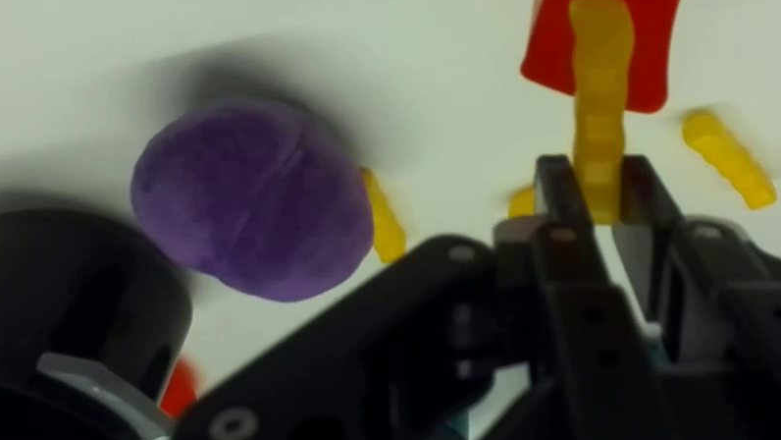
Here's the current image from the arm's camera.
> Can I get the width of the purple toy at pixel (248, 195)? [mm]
86 millimetres
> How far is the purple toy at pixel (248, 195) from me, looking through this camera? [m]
0.239 metres
